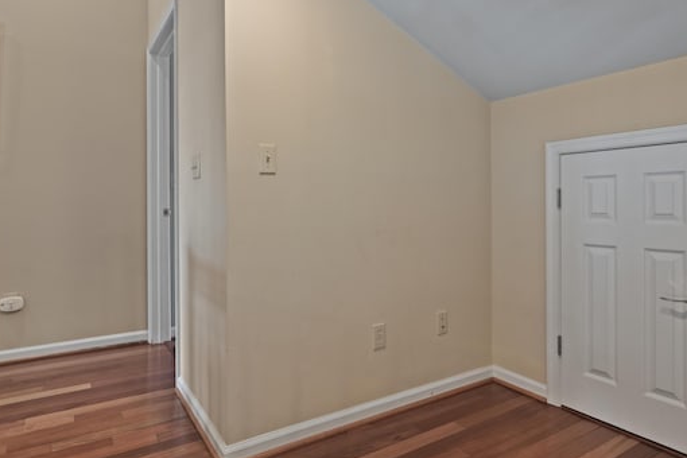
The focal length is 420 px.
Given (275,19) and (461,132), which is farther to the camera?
(461,132)

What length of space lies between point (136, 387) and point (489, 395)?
2081 millimetres

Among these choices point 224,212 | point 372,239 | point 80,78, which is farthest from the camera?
point 80,78

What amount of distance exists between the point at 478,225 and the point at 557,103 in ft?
2.67

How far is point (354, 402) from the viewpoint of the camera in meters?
2.16

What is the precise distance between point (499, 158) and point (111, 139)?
2.83m

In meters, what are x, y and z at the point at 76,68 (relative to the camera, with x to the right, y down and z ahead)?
(-1.99, -1.20, 3.06)

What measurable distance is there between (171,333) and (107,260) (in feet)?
2.54

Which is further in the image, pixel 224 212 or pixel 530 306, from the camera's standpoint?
pixel 530 306

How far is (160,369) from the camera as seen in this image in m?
2.83

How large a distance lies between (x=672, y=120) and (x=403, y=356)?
1686mm

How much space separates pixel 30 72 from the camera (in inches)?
115

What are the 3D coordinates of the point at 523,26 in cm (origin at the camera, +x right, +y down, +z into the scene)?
(85, -97, 201)

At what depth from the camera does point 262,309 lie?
1.86m

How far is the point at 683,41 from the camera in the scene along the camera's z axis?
178 centimetres

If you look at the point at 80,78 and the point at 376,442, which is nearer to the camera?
the point at 376,442

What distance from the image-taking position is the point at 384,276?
225cm

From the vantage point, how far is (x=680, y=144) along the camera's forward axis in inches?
74.0

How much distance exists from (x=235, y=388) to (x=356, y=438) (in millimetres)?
640

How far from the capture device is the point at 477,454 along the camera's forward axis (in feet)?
6.31

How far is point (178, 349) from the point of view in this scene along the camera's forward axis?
99.7 inches

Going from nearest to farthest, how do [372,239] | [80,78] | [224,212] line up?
[224,212], [372,239], [80,78]

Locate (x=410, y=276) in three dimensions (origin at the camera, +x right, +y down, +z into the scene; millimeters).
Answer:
(364, 260, 2357)
